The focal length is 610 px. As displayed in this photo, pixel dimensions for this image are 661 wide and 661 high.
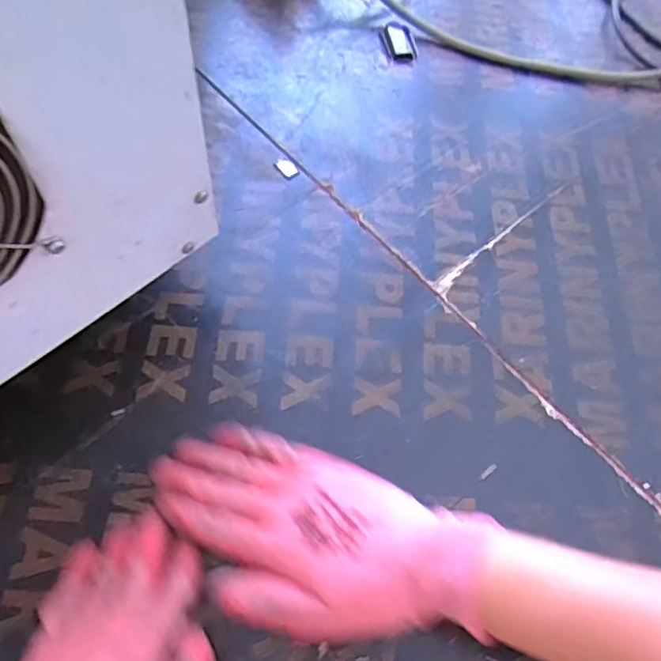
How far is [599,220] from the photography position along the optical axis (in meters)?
0.481

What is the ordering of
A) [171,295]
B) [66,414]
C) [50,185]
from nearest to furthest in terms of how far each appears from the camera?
[50,185], [66,414], [171,295]

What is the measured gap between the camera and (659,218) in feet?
1.595

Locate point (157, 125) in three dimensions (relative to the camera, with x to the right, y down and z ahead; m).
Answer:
(-0.080, -0.095, 0.281)

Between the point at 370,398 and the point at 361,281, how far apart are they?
88mm

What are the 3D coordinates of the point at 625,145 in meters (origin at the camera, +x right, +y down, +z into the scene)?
(0.254, -0.160, 0.524)

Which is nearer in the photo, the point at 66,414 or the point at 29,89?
the point at 29,89

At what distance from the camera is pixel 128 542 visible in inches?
13.18

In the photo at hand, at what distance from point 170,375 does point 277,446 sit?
0.303ft

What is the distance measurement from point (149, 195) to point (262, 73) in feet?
0.893

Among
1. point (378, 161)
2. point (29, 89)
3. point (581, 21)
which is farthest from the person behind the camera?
point (581, 21)

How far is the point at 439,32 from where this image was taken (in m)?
0.577

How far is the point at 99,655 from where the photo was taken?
295 millimetres

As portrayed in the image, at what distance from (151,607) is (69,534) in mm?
74

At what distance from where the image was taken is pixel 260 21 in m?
0.564

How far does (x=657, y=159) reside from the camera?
519 mm

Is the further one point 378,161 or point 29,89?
point 378,161

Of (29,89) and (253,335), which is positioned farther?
(253,335)

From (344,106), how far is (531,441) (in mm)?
318

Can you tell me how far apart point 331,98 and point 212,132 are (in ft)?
0.363

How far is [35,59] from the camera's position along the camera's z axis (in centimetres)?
22.2

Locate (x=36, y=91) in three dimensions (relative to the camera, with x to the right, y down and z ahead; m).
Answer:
(-0.111, -0.090, 0.229)

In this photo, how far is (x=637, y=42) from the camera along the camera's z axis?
23.81 inches
